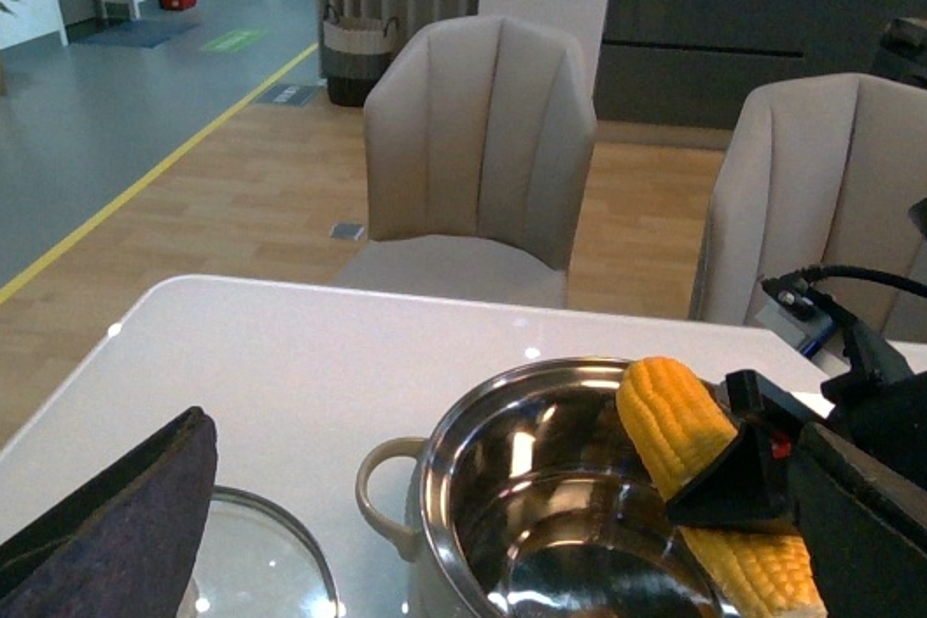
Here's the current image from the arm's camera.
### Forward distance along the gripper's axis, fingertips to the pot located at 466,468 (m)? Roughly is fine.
0.23

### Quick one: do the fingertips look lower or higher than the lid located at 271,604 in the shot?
higher

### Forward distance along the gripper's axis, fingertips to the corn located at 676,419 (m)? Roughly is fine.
0.18

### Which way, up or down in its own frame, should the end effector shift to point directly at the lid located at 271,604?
down

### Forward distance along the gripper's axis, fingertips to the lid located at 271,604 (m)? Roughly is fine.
0.23

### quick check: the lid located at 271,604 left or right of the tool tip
left

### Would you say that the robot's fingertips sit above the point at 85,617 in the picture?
yes

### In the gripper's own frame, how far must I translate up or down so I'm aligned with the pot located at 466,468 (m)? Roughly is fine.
down by 0.23

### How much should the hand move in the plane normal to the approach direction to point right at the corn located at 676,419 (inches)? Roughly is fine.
right by 4; down by 6

